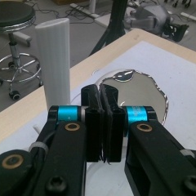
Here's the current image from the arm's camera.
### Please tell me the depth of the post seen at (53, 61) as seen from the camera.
Around 12.3 centimeters.

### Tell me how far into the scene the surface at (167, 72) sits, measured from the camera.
51.1 centimeters.

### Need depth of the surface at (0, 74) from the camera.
That's 128.0 centimeters.

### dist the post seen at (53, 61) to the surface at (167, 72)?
It comes to 44.9 centimeters.

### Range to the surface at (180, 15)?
Estimated at 244.7 centimeters.

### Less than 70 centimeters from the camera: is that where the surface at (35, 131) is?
Yes.

